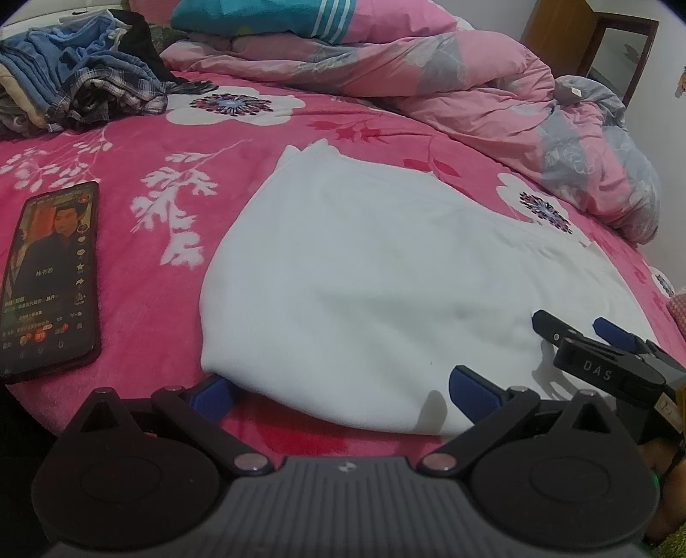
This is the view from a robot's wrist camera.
**How far is the pink floral bed at (x=142, y=142) from the flattened white sweatshirt at (x=386, y=275)? (Unit: centimetres)**
30.3

**Which is farther away in this picture, point (x=94, y=337) or the pink floral bed at (x=142, y=142)?**
pink floral bed at (x=142, y=142)

**what is distance between point (x=242, y=43) and point (x=192, y=210)
(Unit: centimetres)**
62.0

**From the camera's point of view, is the flattened white sweatshirt at (x=386, y=275) or point (x=432, y=406) farther away?**
flattened white sweatshirt at (x=386, y=275)

